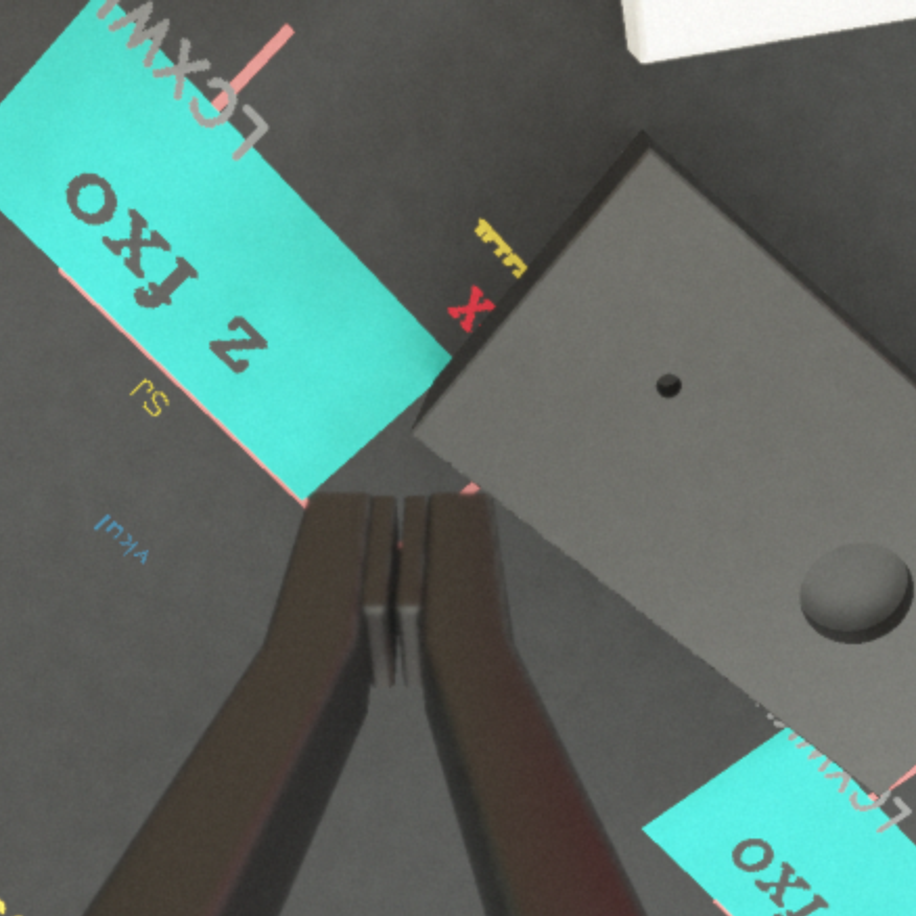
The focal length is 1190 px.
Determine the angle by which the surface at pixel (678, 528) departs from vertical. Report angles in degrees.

~90°.

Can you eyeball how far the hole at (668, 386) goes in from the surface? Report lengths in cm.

~0.7 centimetres.

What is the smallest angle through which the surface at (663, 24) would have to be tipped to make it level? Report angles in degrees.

~0°.

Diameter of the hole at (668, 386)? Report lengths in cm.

~0.4 centimetres.

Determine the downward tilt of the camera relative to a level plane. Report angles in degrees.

~69°.

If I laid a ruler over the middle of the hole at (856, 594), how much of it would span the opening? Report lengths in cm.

~1.9 centimetres.

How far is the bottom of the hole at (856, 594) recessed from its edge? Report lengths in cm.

~0.5 centimetres.

